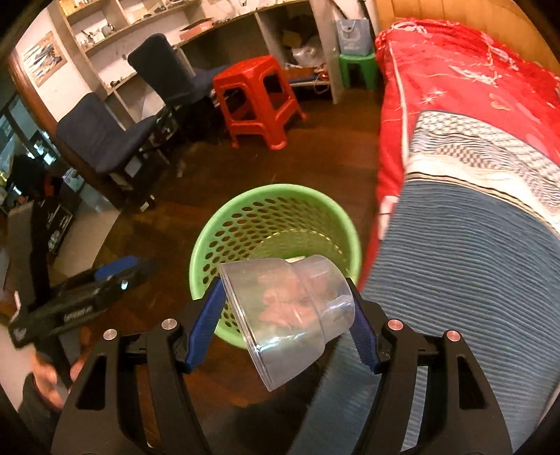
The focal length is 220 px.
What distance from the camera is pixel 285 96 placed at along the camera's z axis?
3.567 feet

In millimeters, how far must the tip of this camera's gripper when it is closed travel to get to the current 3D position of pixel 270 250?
390

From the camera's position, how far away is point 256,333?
79mm

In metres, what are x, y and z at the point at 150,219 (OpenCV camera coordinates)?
(-0.792, -0.037, 1.129)

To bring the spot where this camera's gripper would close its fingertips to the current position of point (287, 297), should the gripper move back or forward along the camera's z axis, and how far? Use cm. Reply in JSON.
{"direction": "back", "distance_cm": 3.6}

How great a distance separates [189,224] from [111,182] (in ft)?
2.733

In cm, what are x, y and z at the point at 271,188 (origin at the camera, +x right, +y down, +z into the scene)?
(-1.7, -6.6, 37.0)

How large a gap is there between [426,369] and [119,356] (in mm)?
179

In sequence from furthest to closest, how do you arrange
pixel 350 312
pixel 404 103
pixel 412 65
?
pixel 412 65 → pixel 404 103 → pixel 350 312

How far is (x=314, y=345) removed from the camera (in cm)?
9.0

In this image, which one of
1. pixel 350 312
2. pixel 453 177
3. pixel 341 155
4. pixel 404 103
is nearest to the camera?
pixel 350 312

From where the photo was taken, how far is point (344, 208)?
803mm

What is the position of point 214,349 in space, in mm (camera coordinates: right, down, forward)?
(-236, 436, 644)

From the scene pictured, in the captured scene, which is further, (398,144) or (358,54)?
(358,54)

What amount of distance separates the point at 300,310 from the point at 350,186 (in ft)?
2.742

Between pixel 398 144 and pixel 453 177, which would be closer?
pixel 453 177

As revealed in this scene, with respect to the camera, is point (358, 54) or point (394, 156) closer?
point (394, 156)

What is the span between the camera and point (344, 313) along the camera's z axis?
0.096m

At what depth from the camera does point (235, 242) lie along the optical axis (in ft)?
1.404

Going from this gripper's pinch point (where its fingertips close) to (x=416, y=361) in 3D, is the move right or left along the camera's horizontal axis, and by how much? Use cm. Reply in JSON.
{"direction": "right", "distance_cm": 4.2}

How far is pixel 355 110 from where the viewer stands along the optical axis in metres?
1.134

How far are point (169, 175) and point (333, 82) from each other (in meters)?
1.244

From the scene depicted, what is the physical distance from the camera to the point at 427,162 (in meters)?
0.219

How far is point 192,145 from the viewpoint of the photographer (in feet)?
4.692

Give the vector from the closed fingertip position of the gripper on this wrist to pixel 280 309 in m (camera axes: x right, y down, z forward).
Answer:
(-0.002, -0.001, -0.042)

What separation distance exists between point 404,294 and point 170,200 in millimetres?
1285

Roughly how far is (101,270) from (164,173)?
140.8 centimetres
